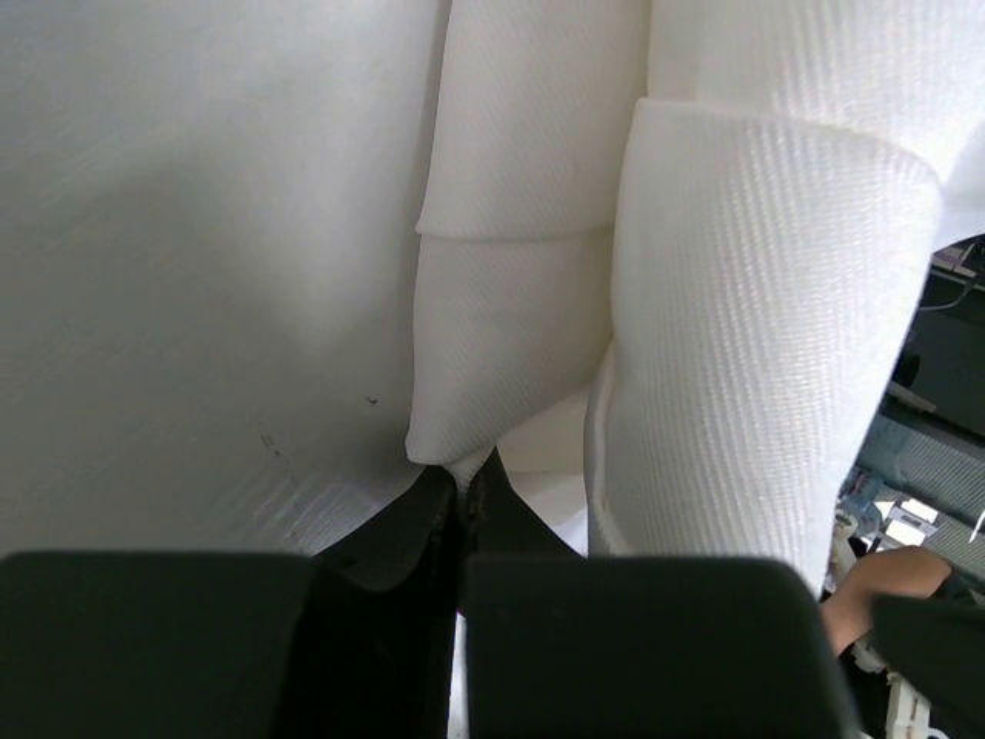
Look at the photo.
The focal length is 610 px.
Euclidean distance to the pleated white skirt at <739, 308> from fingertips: 0.075 meters
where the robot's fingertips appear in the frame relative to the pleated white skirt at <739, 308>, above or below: below
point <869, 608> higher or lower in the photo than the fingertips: lower
